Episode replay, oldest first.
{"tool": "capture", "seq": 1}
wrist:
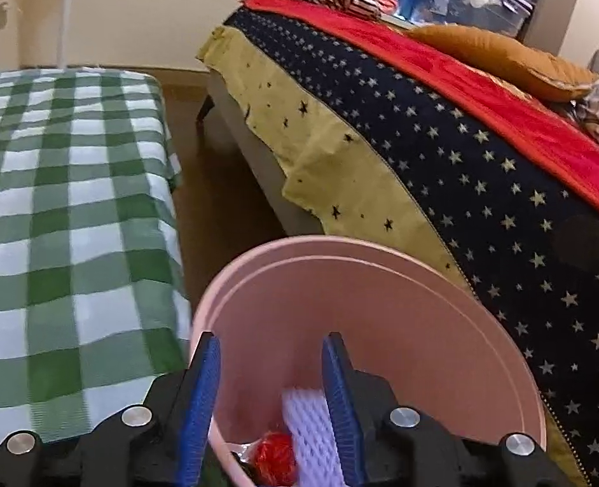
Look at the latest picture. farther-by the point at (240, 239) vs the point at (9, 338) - 72.3 cm.
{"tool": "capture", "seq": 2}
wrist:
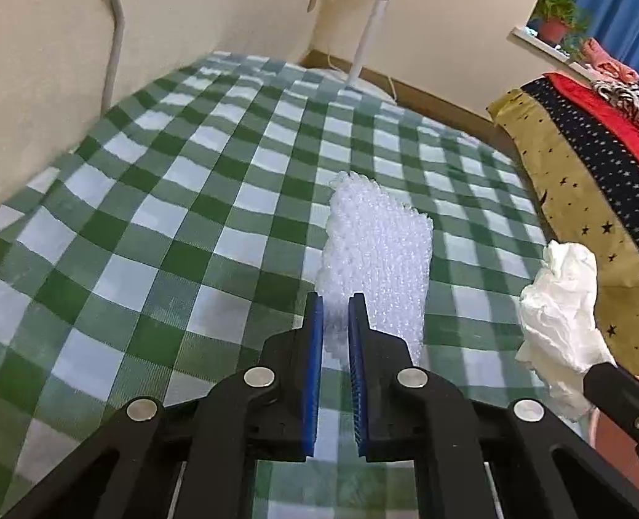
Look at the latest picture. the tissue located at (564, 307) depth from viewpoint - 15.3 cm.
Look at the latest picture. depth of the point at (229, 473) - 5.7 cm.
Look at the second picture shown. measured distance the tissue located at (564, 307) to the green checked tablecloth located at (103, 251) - 25.9 cm.
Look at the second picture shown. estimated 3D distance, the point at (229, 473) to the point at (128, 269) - 18.6 cm.
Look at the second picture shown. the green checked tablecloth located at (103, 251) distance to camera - 21.0 cm.
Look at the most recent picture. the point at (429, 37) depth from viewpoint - 124.3 cm.
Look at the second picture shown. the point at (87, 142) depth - 24.3 cm.
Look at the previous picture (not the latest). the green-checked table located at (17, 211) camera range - 21.6 cm.
